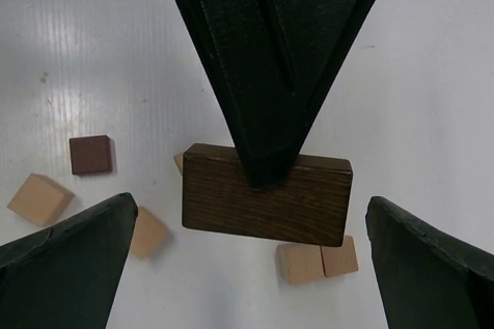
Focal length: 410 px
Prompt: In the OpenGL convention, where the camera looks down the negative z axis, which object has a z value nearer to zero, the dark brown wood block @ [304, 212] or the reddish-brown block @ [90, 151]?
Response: The dark brown wood block

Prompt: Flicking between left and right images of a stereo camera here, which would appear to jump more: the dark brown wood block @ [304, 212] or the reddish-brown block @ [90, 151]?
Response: The dark brown wood block

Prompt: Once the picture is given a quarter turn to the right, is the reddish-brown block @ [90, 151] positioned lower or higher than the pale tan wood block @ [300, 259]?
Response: Higher

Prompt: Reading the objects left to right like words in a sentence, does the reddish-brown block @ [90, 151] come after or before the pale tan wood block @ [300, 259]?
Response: Before

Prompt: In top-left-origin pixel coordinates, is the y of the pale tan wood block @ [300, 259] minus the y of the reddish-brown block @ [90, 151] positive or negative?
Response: Positive

